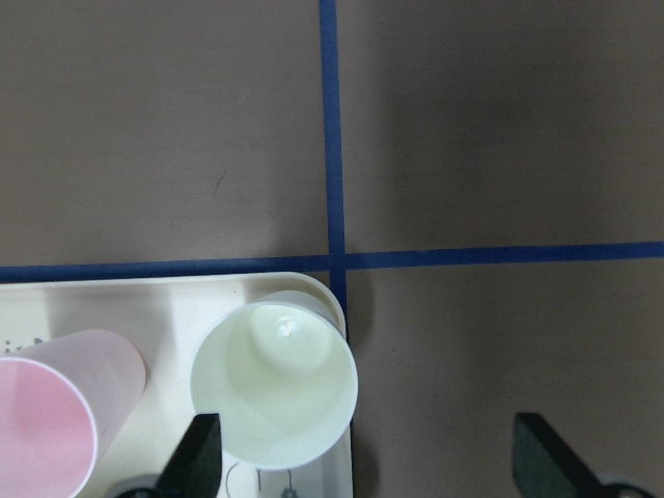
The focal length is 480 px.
### How far the fingers are from the cup at 67,430?
21.1 centimetres.

